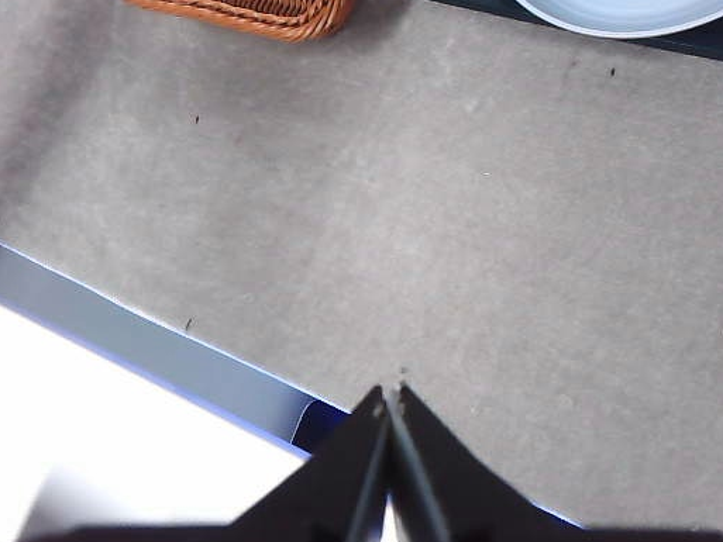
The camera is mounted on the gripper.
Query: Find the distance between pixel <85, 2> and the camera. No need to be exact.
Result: ~56 centimetres.
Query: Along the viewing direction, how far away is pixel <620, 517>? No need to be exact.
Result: ~33 centimetres.
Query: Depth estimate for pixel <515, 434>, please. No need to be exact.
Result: ~36 centimetres.
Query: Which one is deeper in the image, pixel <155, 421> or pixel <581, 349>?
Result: Pixel <155, 421>.
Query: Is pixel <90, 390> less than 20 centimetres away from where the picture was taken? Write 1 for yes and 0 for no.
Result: 0
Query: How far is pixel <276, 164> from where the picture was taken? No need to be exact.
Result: ~46 centimetres.
